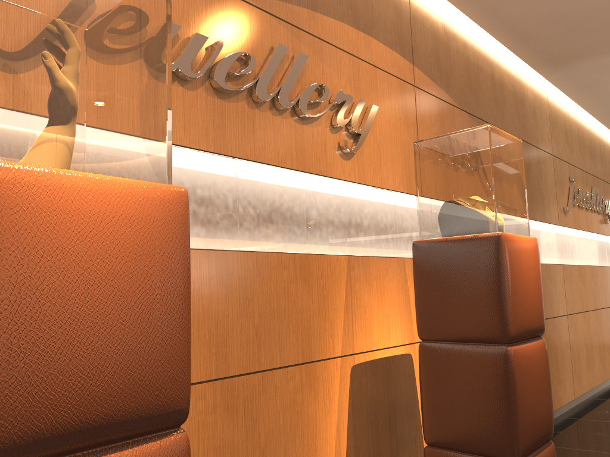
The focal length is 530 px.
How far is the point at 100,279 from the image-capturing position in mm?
925

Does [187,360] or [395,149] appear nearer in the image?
[187,360]

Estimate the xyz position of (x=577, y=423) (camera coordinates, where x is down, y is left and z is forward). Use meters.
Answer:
(1.76, -2.45, 4.76)

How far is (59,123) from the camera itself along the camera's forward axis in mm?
948

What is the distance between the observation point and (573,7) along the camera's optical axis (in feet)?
13.0

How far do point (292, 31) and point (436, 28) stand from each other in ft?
5.40

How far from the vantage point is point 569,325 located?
537 centimetres

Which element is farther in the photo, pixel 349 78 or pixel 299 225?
pixel 349 78

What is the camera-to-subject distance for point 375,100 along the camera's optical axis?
314cm

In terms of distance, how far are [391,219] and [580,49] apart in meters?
2.90

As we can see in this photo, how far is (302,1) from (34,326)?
2.35m

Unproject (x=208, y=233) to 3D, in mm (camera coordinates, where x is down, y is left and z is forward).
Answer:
(20, 389, 2137)

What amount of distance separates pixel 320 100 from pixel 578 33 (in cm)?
292

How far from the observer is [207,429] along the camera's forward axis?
2.03 meters

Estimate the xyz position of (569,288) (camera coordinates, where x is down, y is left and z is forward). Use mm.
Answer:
(631, -2763, 5513)

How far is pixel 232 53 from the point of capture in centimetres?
227

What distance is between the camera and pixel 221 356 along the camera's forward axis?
6.94 feet

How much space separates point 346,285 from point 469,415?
842mm

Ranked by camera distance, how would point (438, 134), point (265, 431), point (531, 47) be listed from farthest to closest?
point (531, 47) → point (438, 134) → point (265, 431)

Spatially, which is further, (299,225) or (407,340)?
(407,340)

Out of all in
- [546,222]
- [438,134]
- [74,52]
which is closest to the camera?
[74,52]

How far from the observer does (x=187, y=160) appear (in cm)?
210

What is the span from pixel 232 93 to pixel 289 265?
0.81 m
